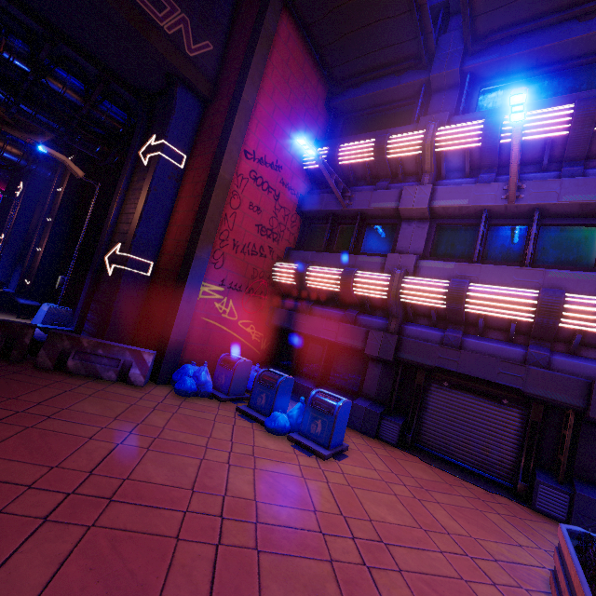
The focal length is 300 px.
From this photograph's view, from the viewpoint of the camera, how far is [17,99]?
978 cm

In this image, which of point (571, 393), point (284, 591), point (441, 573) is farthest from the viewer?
point (571, 393)

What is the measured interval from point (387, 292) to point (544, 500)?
18.5 ft

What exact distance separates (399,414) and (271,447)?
4.36 meters

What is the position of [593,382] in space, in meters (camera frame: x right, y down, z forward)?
(6.17, 1.76, 6.22)

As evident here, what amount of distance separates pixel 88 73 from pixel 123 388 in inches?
432

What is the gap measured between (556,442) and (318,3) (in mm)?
14059

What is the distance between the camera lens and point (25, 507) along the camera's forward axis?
3102 millimetres

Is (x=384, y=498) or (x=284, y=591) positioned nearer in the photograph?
(x=284, y=591)

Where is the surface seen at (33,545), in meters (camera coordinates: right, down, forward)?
(-2.41, 2.26, 2.72)

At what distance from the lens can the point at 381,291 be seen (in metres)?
8.84

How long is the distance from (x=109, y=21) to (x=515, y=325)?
43.7 ft

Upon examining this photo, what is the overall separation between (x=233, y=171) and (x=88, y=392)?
697 cm

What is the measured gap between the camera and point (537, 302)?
6.68 meters

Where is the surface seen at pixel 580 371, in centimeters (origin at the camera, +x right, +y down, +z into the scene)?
(630, 163, 664)

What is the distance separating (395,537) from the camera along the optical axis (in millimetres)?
4211

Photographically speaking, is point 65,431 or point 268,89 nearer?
point 65,431

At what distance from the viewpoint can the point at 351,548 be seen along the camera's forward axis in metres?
3.76

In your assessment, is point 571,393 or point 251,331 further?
point 251,331

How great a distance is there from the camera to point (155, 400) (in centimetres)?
697

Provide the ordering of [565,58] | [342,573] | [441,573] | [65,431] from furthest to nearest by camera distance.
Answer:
[565,58] → [65,431] → [441,573] → [342,573]

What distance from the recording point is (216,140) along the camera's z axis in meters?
9.58

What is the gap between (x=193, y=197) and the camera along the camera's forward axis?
9602mm
